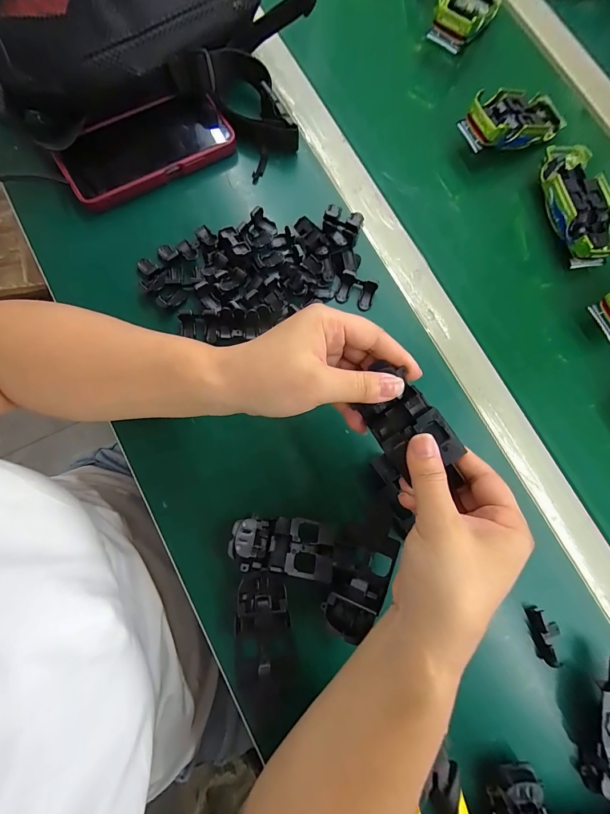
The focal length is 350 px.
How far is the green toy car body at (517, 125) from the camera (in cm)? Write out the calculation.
Opposite edges: (457, 128), (563, 119)
Actual span ≈ 11.7 cm
Span in pixels = √((563 - 457)² + (128 - 119)²) = 106 px
Depth = focal length · actual span / span in pixels = 350 · 11.7 / 106 = 38.6 cm
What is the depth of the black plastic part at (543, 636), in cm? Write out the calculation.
Opposite edges: (536, 605), (554, 668)
Actual span ≈ 5.5 cm
Span in pixels = √((554 - 536)² + (668 - 605)²) = 66 px
Depth = focal length · actual span / span in pixels = 350 · 5.5 / 66 = 29.2 cm
